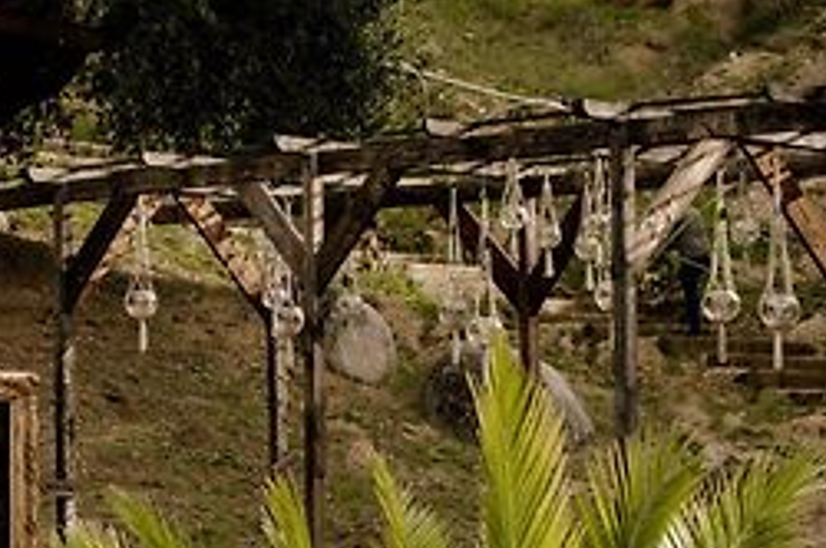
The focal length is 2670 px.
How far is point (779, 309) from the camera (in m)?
12.281
